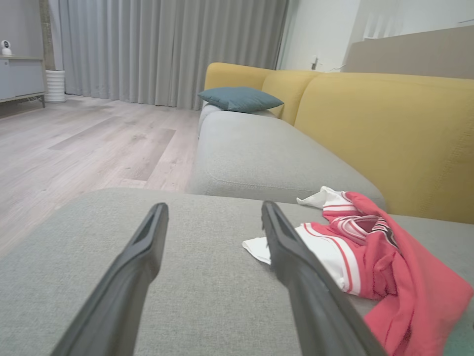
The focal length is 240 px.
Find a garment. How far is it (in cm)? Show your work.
Position in the image: (391, 267)
Edge pixels: (315, 222), (448, 335)
Span in pixels = sqrt((448 - 315)^2 + (335 - 222)^2) = 175 px
Actual span ≈ 20.4 cm
Depth = focal length * actual span / span in pixels = 240 * 20.4 / 175 = 28.0 cm
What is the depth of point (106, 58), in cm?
335.6
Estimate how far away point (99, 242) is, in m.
0.319
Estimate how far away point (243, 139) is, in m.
0.912
